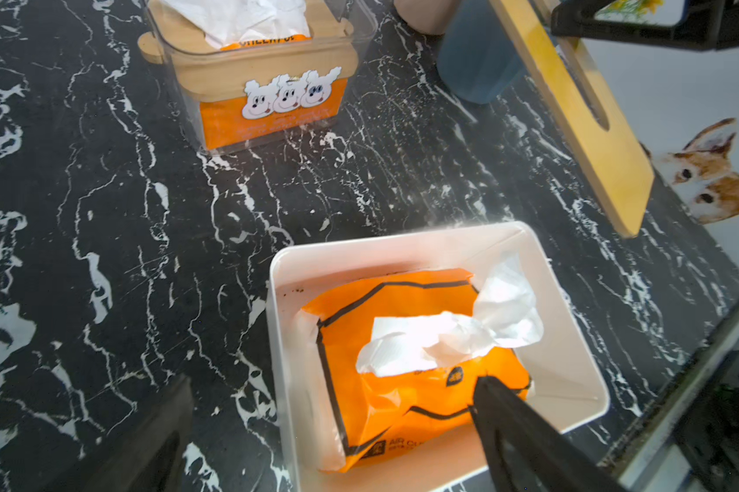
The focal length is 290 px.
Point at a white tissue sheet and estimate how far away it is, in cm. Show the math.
Position in the image: (414, 342)
Edge pixels: (360, 353), (534, 294)
Apparent size = sqrt((534 - 360)^2 + (353 - 294)^2) = 184 px
Physical size: about 10.2 cm
Distance = focal length * physical size / apparent size = 290 * 10.2 / 184 = 16.1 cm
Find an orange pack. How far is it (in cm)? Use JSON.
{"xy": [394, 411], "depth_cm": 15.5}
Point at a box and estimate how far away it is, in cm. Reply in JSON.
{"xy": [350, 257], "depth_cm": 20.2}
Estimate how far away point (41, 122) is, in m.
0.249
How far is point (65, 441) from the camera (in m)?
0.179
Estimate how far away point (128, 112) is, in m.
0.276
